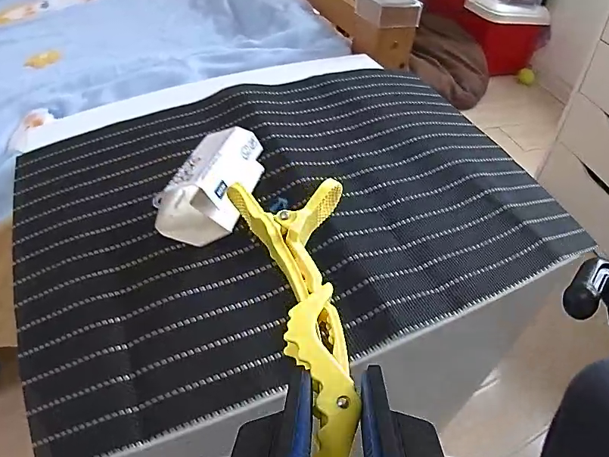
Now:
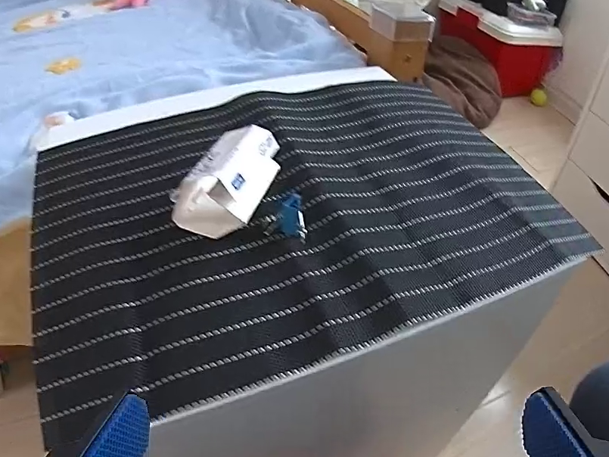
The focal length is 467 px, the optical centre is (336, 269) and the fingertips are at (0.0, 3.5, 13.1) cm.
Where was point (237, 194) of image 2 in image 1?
[220, 202]
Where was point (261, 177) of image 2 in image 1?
[244, 182]
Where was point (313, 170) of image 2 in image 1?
[299, 169]
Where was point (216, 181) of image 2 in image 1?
[198, 190]
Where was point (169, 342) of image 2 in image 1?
[158, 359]
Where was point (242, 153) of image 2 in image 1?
[224, 158]
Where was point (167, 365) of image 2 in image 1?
[156, 384]
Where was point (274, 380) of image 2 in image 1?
[264, 396]
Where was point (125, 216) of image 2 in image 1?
[107, 224]
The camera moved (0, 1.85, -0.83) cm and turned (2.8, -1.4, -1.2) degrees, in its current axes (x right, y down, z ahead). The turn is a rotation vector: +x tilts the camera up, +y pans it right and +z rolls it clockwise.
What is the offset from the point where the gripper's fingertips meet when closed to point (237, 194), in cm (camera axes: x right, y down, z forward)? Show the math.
In image 1: (220, 202)
Lens distortion: small
With the camera's turn undone = (220, 202) rotated by (-2.8, 1.4, 1.2) degrees = (234, 223)
Disparity in y = 223 - 194 = 29 px
Pixels from centre = 223 - 269 = -46 px
Depth = (focal length * move down - pixels from centre * move ahead) / disparity = (467 * 1.85 - (-46) * (-0.83)) / 29 = (863.95 - 38.18) / 29 = 825.77 / 29 = 28.5 cm
Right of the camera: about -6.2 cm
Down from the camera: about -4.7 cm
Offset = (right, down, depth) - fingertips = (-6.2, -4.7, 28.5) - (0.0, 3.5, 13.1) = (-6.2, -8.2, 15.4) cm
Is that point where the fingertips would close? no
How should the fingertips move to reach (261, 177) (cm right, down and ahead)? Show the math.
In image 1: (244, 182)
Lens distortion: small
With the camera's turn undone = (244, 182) rotated by (-2.8, 1.4, 1.2) degrees = (258, 204)
Disparity in y = 204 - 177 = 27 px
Pixels from centre = 204 - 269 = -65 px
Depth = (focal length * move down - pixels from centre * move ahead) / disparity = (467 * 1.85 - (-65) * (-0.83)) / 27 = (863.95 - 53.95) / 27 = 810 / 27 = 30.0 cm
Right of the camera: about -4.9 cm
Down from the camera: about -6.1 cm
Offset = (right, down, depth) - fingertips = (-4.9, -6.1, 30.0) - (0.0, 3.5, 13.1) = (-4.9, -9.6, 16.9) cm
Is that point where the fingertips would close? no
